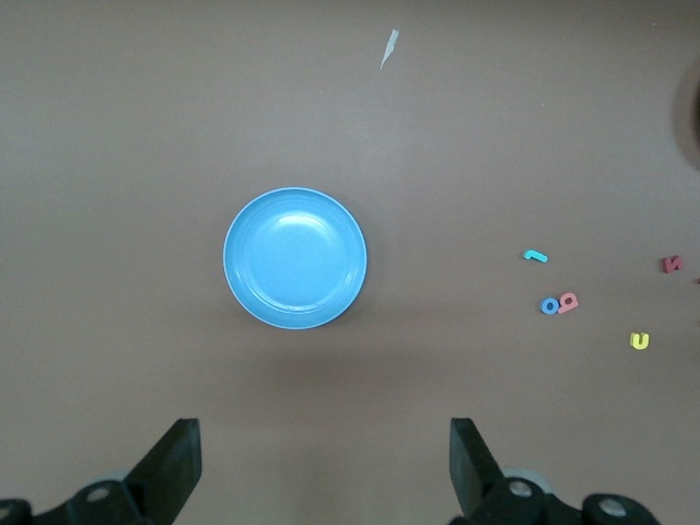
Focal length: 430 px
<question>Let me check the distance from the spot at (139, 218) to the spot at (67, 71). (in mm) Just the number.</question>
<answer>216</answer>
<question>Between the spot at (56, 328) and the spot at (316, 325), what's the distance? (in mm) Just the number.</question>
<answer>385</answer>
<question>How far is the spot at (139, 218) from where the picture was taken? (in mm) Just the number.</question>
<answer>599</answer>
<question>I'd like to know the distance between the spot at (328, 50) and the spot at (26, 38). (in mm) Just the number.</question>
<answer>404</answer>
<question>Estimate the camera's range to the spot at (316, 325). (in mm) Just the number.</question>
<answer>599</answer>
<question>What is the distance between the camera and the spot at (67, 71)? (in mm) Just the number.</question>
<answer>572</answer>
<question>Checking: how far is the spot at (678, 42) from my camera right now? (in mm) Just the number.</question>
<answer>582</answer>
